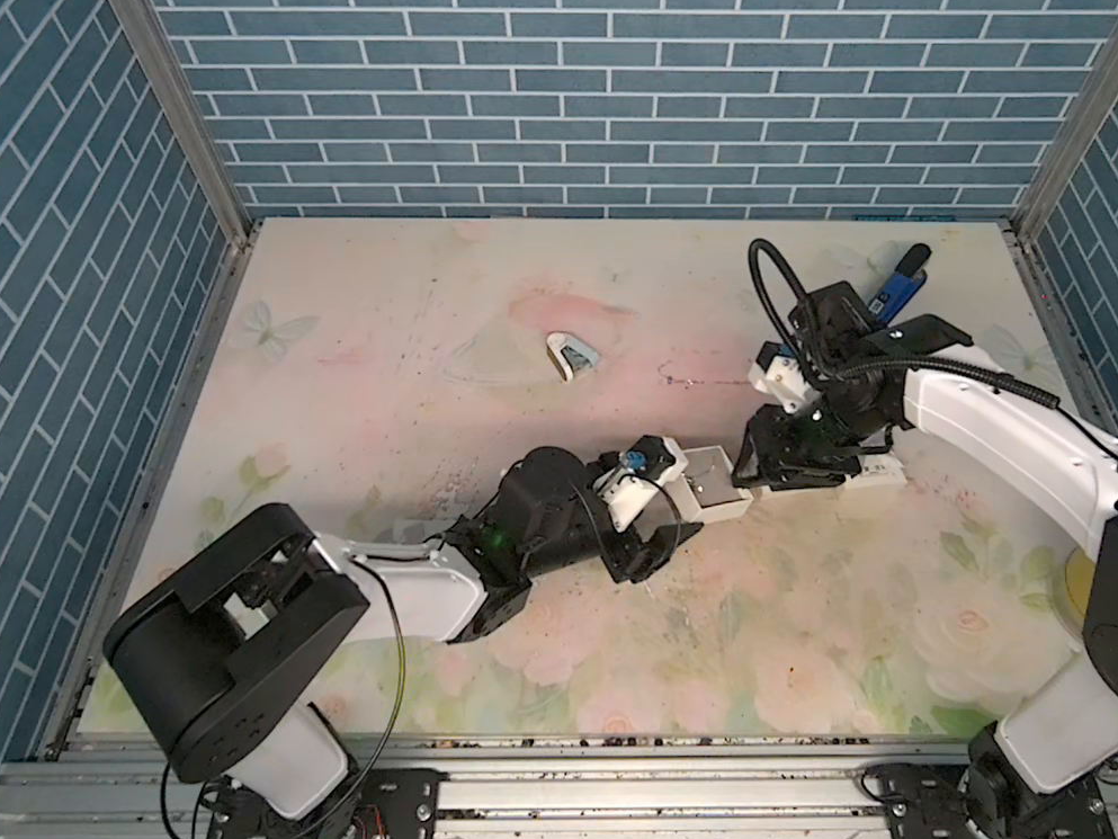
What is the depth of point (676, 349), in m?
1.094
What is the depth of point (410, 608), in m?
0.573
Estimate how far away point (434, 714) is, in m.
0.810
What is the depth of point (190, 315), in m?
1.147
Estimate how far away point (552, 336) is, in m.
1.073
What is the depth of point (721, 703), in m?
0.818
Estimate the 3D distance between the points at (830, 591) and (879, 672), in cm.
9.0
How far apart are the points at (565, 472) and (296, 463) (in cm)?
43.8
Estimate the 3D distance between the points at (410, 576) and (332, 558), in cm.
7.6
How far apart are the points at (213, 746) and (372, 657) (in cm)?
42.5
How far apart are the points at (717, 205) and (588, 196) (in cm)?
19.8
